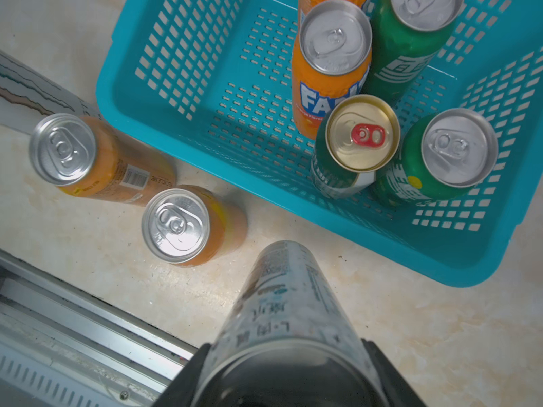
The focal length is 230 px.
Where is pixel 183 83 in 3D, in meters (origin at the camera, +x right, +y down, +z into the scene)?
(-0.093, -0.119, 0.259)

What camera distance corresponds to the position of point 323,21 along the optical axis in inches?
6.81

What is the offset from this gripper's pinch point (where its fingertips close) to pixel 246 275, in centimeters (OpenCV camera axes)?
(-3.7, 2.9, 19.0)

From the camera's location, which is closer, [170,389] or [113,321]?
[170,389]

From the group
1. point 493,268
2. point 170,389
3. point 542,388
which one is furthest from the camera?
point 542,388

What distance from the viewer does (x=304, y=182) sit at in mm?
277

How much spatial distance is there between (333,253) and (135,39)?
272 mm

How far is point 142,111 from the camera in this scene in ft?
0.727

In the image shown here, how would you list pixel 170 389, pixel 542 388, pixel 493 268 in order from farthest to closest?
1. pixel 542 388
2. pixel 493 268
3. pixel 170 389

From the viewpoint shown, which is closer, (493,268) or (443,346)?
(493,268)

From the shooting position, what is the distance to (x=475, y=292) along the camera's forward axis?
9.71 inches

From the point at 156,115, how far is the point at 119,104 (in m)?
0.036

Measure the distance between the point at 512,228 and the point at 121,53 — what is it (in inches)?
13.06

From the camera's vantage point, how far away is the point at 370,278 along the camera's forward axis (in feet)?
0.863

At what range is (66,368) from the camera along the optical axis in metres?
0.293

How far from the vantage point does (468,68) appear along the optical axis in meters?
0.249

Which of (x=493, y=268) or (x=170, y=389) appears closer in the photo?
(x=170, y=389)

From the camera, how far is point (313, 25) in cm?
17.4

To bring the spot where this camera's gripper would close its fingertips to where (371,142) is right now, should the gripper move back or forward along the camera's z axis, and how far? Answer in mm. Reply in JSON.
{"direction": "forward", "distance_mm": 71}

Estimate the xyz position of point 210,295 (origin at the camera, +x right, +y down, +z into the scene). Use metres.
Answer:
(-0.075, 0.108, 0.287)

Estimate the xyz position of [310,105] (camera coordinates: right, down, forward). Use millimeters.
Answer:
(35, -81, 205)

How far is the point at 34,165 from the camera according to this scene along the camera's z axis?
0.191 meters

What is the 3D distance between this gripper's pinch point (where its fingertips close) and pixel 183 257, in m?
0.115

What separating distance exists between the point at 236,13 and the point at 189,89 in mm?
106

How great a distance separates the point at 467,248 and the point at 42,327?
18.95 inches

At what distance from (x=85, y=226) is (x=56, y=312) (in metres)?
0.107

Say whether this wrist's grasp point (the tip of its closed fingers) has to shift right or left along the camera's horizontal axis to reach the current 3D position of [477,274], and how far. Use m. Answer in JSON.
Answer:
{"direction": "right", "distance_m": 0.148}
